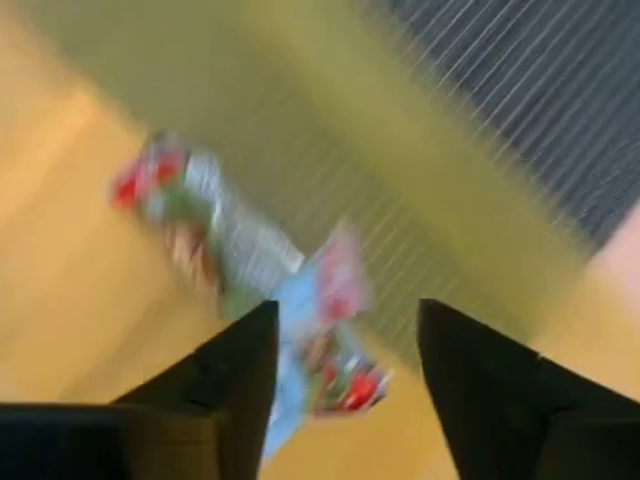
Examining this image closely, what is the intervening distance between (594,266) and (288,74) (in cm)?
17.4

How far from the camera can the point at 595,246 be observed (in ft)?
0.718

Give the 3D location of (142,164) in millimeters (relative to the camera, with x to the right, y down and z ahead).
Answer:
(-73, -31, 173)

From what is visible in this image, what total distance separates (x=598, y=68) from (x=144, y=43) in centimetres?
22.0

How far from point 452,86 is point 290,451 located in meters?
0.181

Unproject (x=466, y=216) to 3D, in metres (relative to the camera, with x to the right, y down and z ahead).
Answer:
(0.067, -0.011, 0.205)

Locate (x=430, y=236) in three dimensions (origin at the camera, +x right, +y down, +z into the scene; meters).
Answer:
(0.050, -0.001, 0.201)

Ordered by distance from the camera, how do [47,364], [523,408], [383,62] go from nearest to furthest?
1. [523,408]
2. [47,364]
3. [383,62]

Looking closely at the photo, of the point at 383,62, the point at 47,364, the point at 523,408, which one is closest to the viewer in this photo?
the point at 523,408

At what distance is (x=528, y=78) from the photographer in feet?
0.712

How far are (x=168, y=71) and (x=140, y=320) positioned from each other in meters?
0.108

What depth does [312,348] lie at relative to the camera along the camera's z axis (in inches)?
6.39

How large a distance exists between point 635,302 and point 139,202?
24.0 centimetres

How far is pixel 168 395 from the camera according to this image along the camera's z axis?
5.9cm

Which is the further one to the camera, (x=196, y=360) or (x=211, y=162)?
(x=211, y=162)

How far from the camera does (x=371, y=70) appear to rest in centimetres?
20.0

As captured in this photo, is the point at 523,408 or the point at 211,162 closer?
the point at 523,408

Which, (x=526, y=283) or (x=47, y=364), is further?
(x=526, y=283)

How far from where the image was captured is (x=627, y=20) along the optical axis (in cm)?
23.1

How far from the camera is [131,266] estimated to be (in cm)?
17.3

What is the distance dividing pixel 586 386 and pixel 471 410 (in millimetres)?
20

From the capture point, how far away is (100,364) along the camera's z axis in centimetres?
16.8

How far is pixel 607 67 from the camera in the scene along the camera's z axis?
226mm
